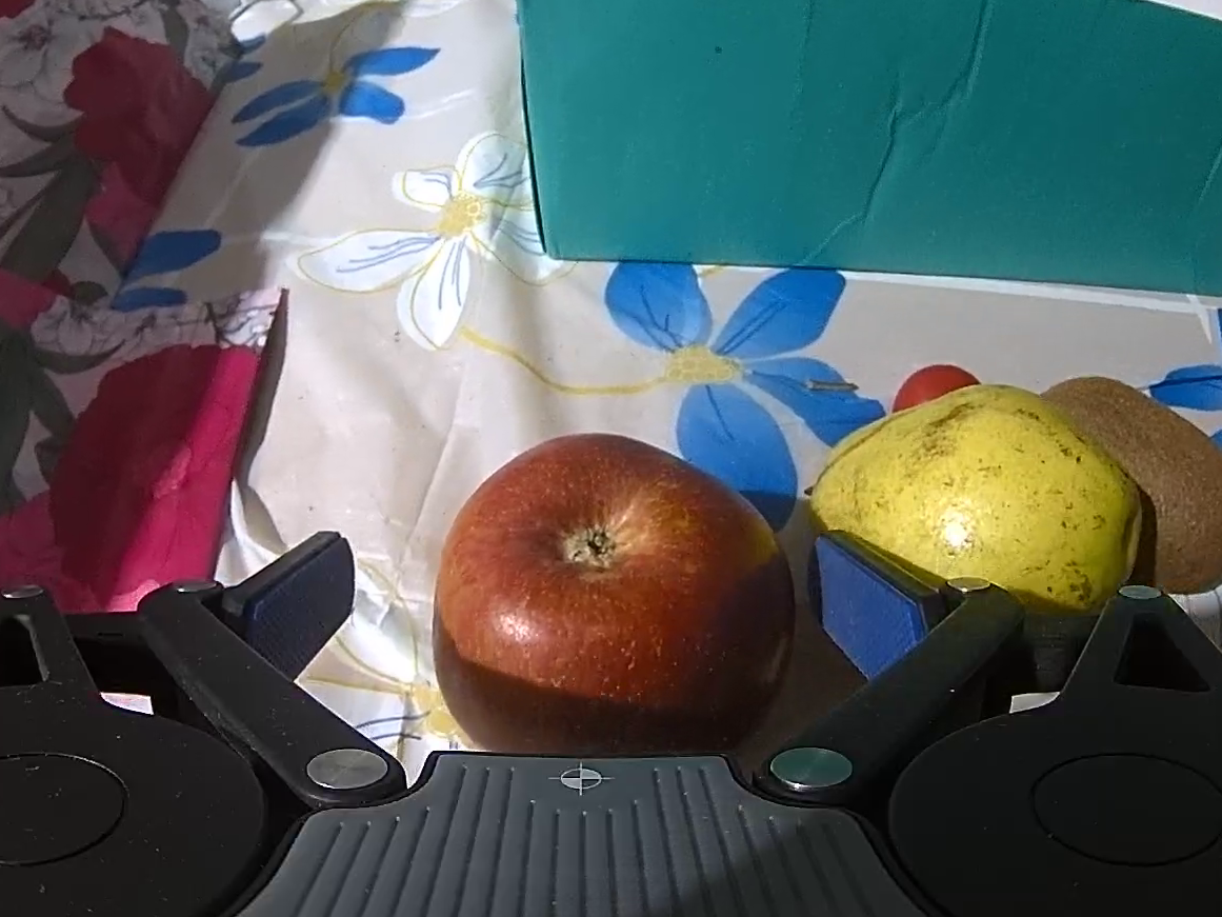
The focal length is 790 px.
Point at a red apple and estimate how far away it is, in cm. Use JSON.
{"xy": [614, 587], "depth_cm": 11.7}
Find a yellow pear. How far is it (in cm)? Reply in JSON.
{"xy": [982, 493], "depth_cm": 13.1}
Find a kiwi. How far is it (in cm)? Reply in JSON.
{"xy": [1177, 482], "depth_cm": 14.6}
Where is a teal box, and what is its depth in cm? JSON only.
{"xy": [893, 119], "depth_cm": 20.5}
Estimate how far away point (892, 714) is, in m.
0.07
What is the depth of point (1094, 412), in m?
0.16
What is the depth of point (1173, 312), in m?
0.23
